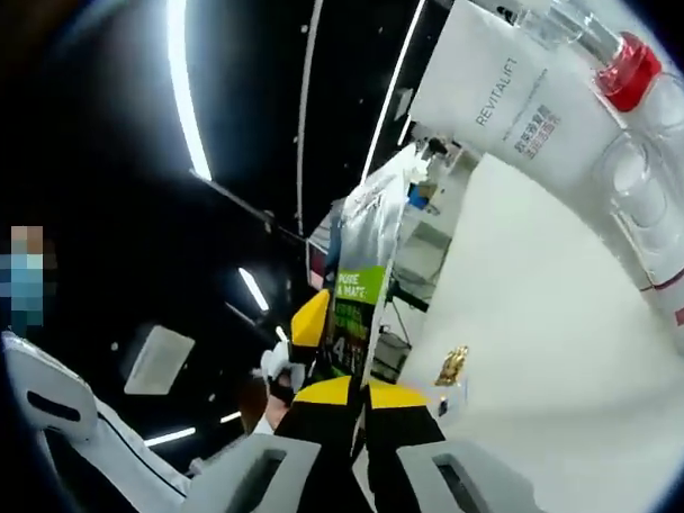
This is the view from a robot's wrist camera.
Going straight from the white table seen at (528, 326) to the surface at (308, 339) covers 0.22m.
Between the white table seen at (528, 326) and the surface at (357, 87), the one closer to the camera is the white table seen at (528, 326).
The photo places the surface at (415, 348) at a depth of 0.51m.
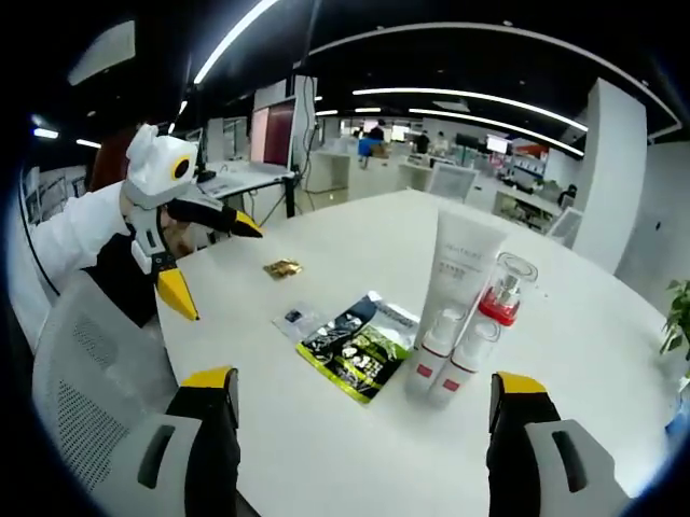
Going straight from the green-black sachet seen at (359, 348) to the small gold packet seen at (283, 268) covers 0.23m.
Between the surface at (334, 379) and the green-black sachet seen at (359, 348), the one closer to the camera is the surface at (334, 379).
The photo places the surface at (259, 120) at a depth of 0.66m.
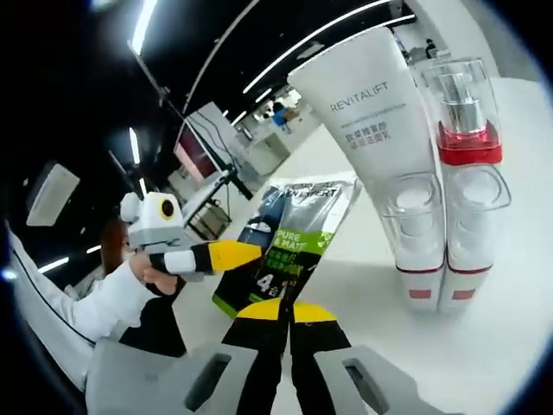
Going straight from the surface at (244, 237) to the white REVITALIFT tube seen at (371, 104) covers 0.16m.
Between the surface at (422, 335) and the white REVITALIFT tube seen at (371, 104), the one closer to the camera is the white REVITALIFT tube seen at (371, 104).
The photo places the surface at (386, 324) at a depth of 0.12m.
